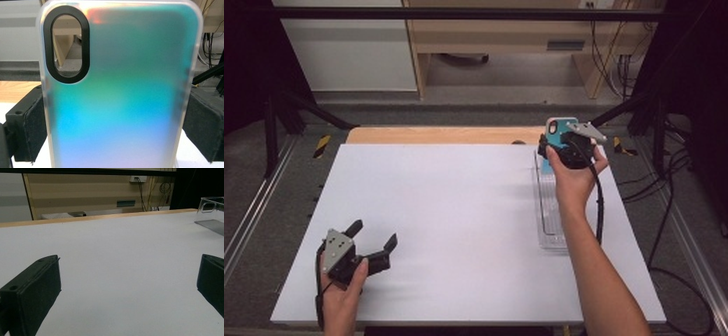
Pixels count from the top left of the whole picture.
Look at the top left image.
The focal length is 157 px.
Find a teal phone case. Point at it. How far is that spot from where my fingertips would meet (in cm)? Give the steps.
Where the fingertips would meet: at (112, 90), depth ≈ 11.2 cm
Teal phone case: at (121, 92), depth ≈ 7.2 cm
Forward = object depth - fingertip depth = 7.2 - 11.2 = -4.0 cm
Right of the fingertips ≈ 0.1 cm
Down from the fingertips ≈ -0.1 cm
Distance = √(forward² + right² + down²) = √((-4.0)² + 0.1² + (-0.1)²) = 4.0 cm
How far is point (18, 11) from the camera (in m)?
1.227
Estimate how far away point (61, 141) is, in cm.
8.1
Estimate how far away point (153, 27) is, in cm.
6.3
